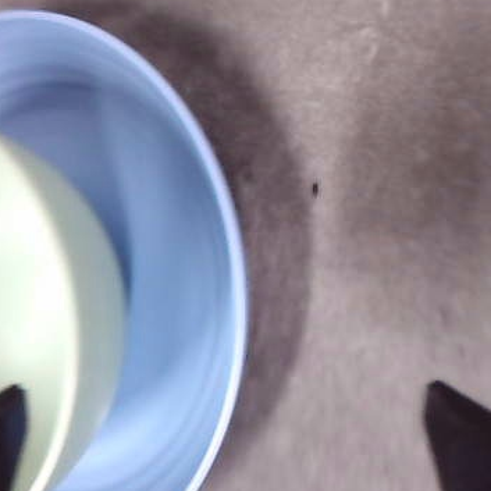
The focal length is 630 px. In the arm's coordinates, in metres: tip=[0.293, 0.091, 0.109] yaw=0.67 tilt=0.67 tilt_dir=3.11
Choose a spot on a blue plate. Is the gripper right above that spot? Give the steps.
Blue plate: pixel (41, 77)
Spot straight below the gripper: (358, 360)
Error right in the image ≈ -0.116 m
Error up in the image ≈ 0.100 m
Image right, in the arm's axes = (cos(yaw), sin(yaw)) = (cos(0.67), sin(0.67)) = (0.784, 0.621)
Image up, in the arm's axes = (-sin(yaw), cos(yaw)) = (-0.621, 0.784)
Move = error right × image right + error up × image up = -0.116 × (0.784, 0.621) + 0.100 × (-0.621, 0.784) = (-0.153, 0.006) m
New position = tip + move = (0.293, 0.091) + (-0.153, 0.006) = (0.140, 0.097) m
Length of the move = √((-0.153)² + 0.006²) = 0.153 m
Lined up (within 0.02 m)? 0.153 ≥ 0.02, so no
